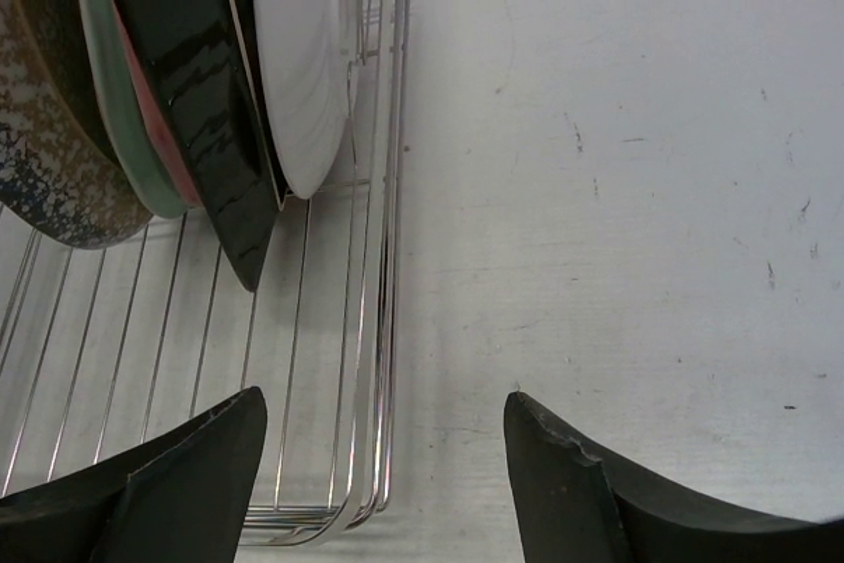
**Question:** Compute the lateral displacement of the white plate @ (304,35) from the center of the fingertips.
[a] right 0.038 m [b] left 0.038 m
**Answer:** b

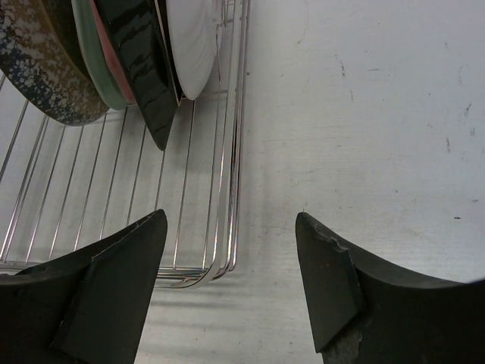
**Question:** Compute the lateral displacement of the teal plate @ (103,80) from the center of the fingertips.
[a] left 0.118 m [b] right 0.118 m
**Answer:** a

